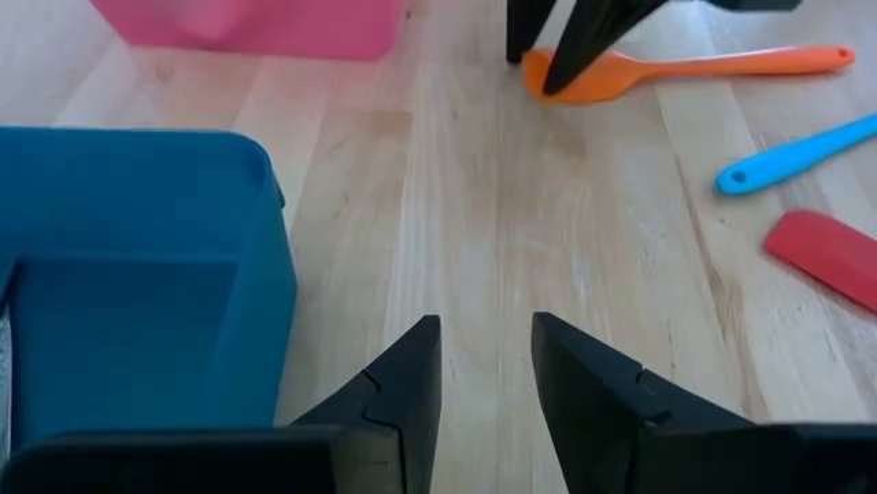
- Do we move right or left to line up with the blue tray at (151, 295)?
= left
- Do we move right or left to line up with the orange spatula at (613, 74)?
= right
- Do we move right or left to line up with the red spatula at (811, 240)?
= right
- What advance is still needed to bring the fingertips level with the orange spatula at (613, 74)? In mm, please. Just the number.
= 180
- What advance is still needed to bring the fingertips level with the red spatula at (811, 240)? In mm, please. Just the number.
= 97
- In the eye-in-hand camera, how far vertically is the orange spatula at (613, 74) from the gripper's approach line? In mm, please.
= up by 64
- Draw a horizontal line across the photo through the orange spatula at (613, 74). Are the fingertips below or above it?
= below
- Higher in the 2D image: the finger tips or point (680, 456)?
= the finger tips
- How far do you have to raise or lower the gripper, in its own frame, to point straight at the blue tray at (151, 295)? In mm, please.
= down by 25
